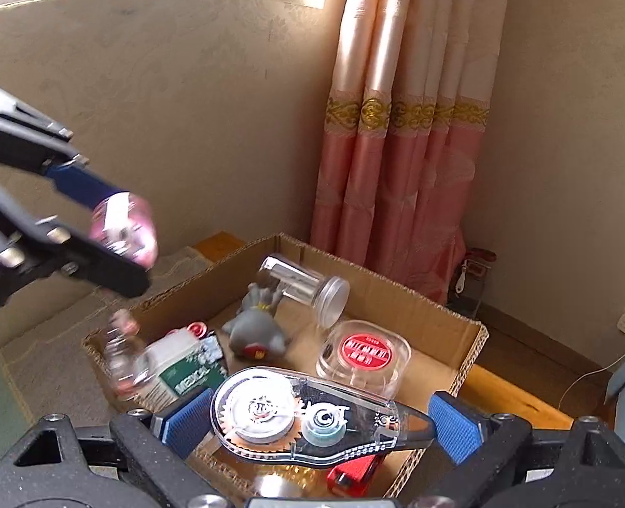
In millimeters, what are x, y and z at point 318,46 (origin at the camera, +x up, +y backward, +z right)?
(366, -609, 7)

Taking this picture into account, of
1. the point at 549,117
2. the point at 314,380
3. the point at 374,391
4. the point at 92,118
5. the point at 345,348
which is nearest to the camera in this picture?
the point at 314,380

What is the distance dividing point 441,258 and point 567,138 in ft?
1.807

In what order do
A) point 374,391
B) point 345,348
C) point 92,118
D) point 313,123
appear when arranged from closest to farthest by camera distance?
1. point 374,391
2. point 345,348
3. point 92,118
4. point 313,123

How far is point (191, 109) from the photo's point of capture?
1.566 ft

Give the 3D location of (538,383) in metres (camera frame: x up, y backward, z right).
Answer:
(-0.402, -1.056, 0.743)

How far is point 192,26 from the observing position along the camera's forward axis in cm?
41.5

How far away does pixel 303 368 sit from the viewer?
34.8 centimetres

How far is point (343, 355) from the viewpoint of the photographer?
1.029 feet

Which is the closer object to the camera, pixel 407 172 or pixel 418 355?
pixel 418 355

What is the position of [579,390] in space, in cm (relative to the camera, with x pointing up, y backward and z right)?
(-43.4, -101.7, 90.7)

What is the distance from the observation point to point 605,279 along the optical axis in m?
0.980

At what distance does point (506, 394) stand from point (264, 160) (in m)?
0.500

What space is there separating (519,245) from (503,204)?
0.489 ft

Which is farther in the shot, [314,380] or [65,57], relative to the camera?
[65,57]

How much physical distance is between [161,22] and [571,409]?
1.396m

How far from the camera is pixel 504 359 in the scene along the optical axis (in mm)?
1138

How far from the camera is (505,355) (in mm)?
1155

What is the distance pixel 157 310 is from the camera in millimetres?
325

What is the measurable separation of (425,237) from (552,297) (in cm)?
59.0

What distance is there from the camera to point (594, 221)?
952mm

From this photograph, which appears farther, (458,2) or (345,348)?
(458,2)

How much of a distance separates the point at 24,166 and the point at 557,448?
240mm
